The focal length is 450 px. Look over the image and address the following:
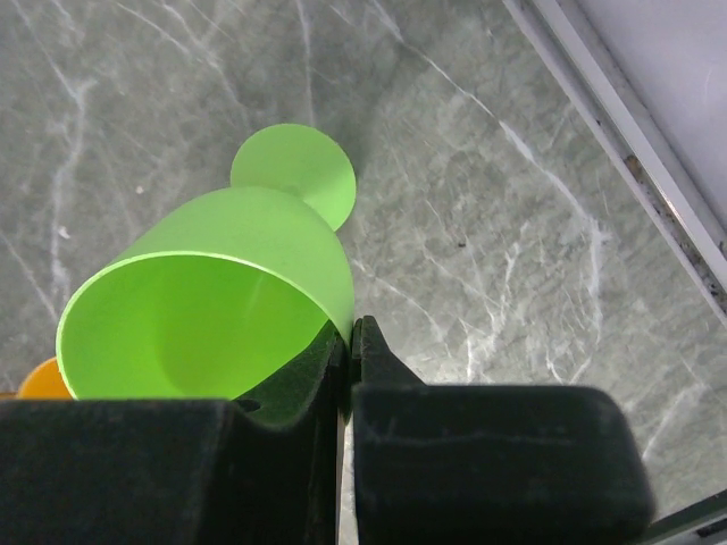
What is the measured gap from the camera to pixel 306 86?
0.288 m

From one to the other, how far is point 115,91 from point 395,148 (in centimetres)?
19.9

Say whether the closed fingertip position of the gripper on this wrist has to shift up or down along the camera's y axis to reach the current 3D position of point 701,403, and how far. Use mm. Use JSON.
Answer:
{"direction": "down", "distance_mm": 77}

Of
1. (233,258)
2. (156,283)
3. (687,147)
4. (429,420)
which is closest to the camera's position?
(429,420)

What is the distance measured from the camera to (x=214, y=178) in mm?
313

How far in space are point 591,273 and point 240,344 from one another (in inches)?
9.08

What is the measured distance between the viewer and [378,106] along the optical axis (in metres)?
0.285

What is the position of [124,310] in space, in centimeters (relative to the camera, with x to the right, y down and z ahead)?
(-8.1, 1.4, 14.6)

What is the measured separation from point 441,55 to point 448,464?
0.932ft

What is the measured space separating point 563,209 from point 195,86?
0.841 feet

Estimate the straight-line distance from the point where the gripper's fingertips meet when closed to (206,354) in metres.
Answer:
0.067

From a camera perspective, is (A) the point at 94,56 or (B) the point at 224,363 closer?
(B) the point at 224,363

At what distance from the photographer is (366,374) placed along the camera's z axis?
3.62 inches

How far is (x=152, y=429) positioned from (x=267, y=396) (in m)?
0.049

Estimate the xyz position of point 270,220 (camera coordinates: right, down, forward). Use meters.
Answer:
(-0.031, -0.015, 0.138)

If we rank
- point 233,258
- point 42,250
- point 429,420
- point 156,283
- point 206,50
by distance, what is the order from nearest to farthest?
1. point 429,420
2. point 233,258
3. point 156,283
4. point 206,50
5. point 42,250

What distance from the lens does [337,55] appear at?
0.920 ft

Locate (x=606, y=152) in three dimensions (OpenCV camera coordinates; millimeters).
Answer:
(145, -72, 275)

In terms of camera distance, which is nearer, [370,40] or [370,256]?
[370,40]

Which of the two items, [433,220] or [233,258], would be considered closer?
[233,258]

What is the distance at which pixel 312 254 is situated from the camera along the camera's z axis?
137mm

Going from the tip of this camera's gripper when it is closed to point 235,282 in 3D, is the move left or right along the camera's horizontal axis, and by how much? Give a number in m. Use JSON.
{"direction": "left", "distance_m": 0.055}

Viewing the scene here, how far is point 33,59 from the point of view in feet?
1.010

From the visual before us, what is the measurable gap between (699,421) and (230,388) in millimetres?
324

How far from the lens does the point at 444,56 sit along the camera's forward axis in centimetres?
27.2

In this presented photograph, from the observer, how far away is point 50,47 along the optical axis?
11.96 inches

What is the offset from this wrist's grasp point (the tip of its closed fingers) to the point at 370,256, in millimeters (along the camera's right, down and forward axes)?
(2, -26, 162)
